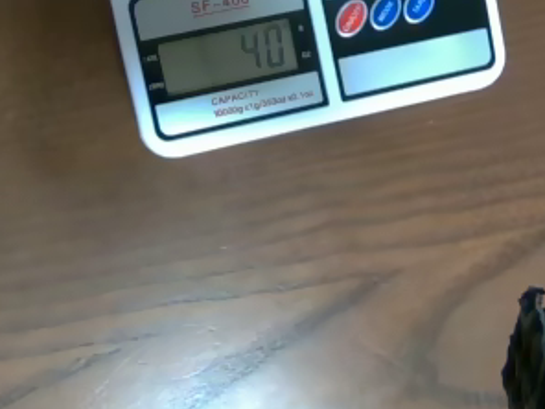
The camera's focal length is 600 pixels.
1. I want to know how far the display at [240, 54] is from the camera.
Around 22.6 centimetres
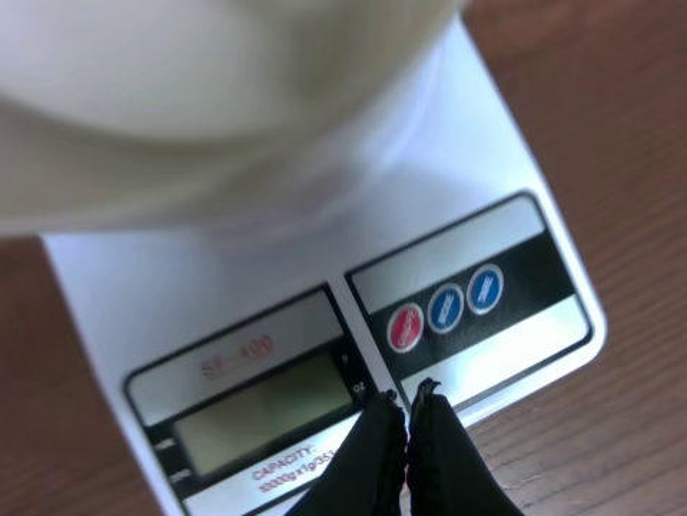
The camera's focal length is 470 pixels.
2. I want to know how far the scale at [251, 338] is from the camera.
Around 14.1 centimetres
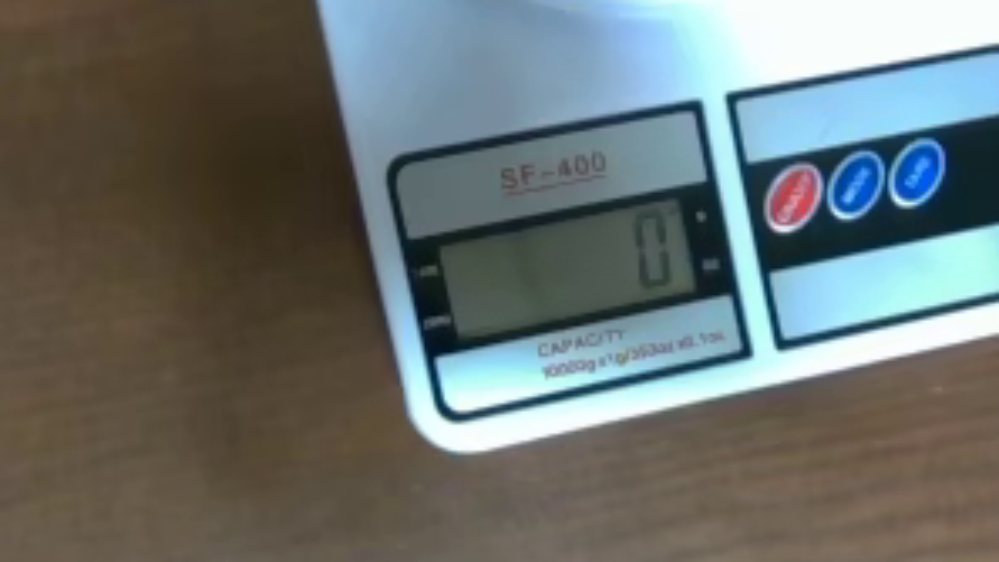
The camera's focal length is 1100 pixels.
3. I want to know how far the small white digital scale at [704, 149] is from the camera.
Around 23.0 centimetres
